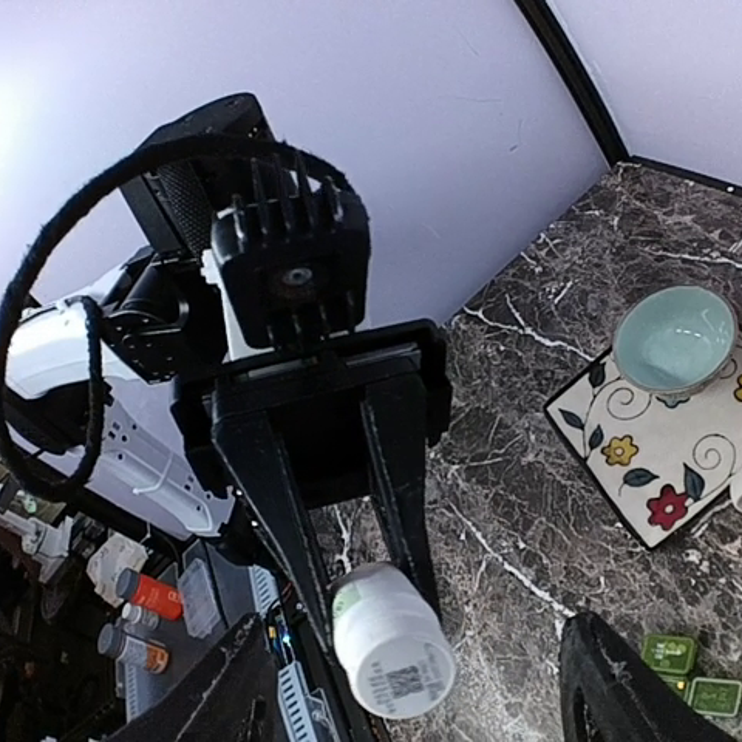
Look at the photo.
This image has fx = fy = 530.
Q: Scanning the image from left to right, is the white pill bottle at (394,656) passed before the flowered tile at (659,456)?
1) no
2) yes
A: 2
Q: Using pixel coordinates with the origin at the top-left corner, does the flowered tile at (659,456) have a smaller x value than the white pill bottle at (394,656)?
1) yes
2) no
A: 2
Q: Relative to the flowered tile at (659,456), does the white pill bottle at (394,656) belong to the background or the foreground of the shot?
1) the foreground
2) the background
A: 1
